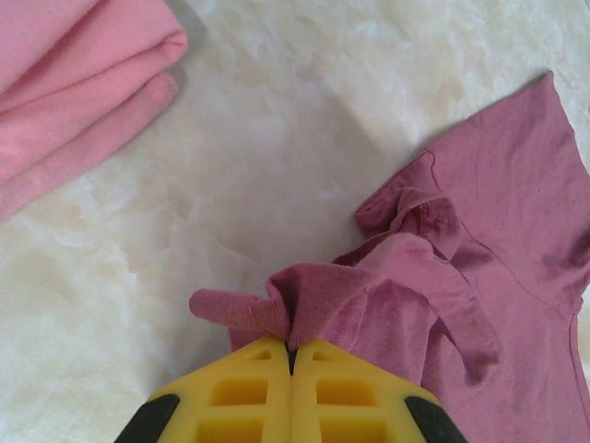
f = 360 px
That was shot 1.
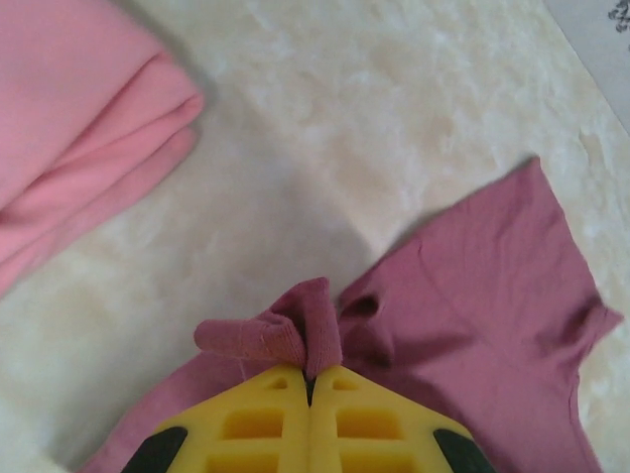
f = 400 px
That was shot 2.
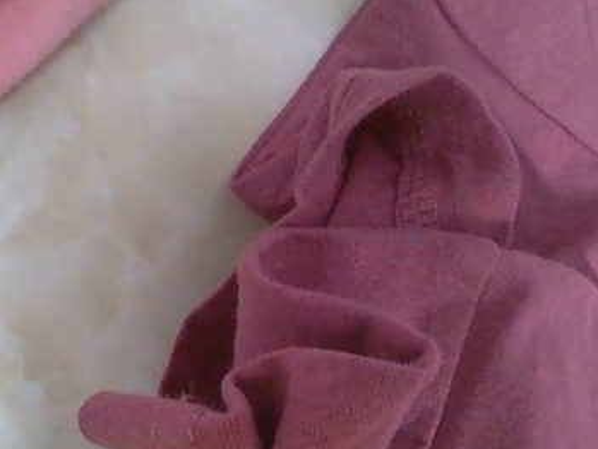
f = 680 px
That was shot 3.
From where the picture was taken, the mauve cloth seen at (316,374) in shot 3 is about 9.0 cm away.
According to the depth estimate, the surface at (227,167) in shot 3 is 14.8 cm from the camera.
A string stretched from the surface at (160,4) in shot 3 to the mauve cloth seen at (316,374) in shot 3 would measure 9.1 cm.
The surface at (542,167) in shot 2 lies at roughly 34.1 cm from the camera.
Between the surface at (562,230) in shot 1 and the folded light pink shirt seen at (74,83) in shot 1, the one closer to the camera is the folded light pink shirt seen at (74,83) in shot 1.
